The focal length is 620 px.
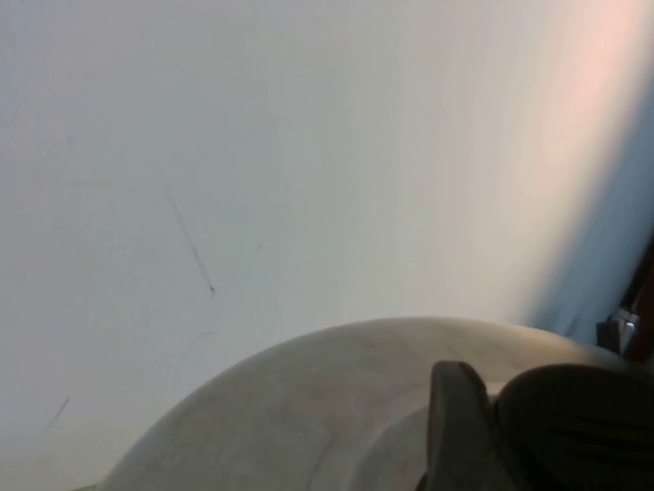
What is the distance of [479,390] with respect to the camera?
98 millimetres

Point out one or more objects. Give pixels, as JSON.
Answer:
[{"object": "pot lid", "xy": [307, 409]}]

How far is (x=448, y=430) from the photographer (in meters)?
0.09

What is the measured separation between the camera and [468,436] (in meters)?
0.08

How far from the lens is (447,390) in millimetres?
98

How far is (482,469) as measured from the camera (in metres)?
0.07
